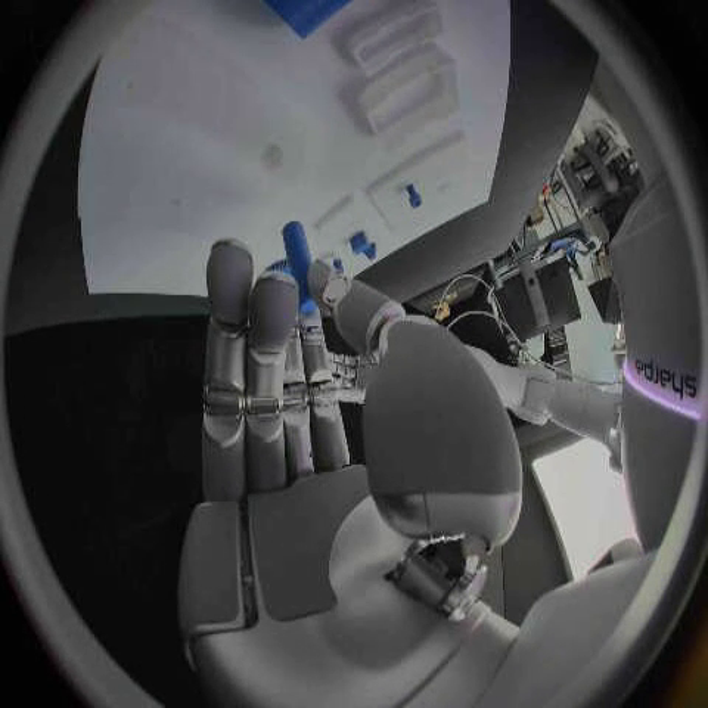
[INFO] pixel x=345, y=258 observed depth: 300 mm.
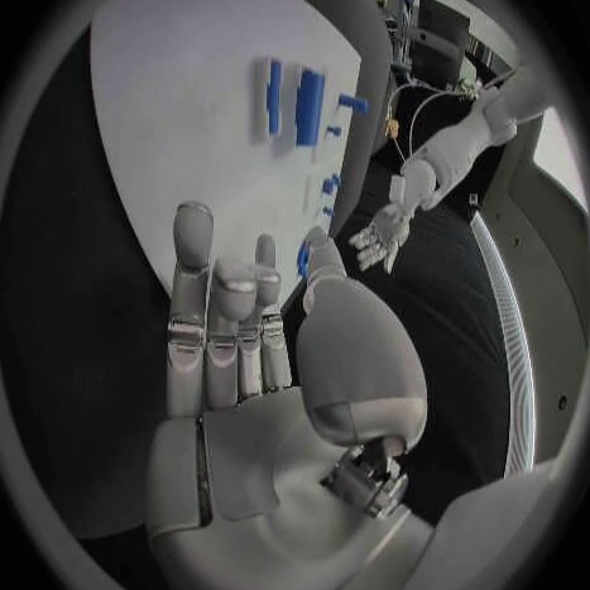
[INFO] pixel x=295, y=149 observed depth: 173 mm.
